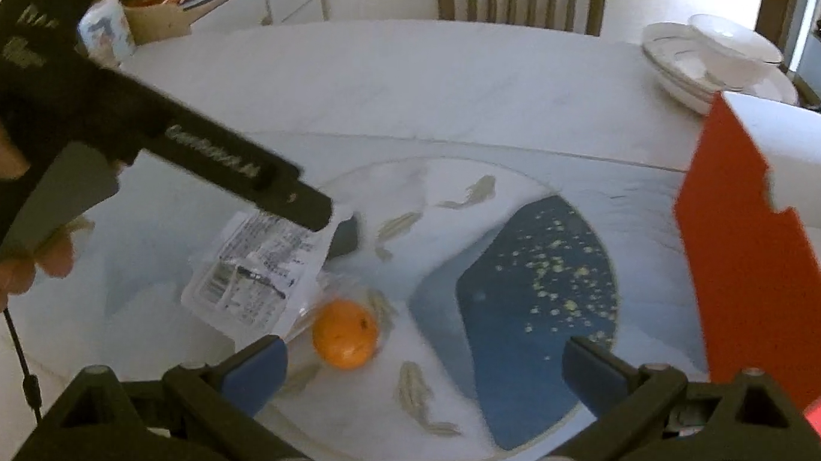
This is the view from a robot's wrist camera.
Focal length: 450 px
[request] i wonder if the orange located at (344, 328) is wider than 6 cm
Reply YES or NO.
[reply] NO
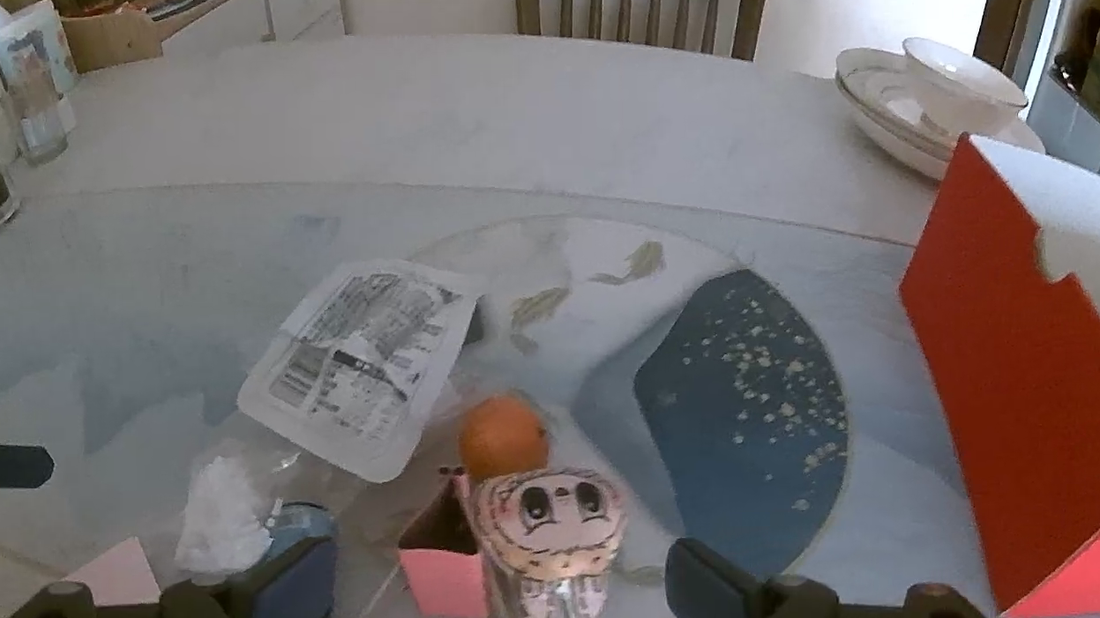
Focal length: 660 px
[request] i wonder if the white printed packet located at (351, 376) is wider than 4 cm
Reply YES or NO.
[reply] YES
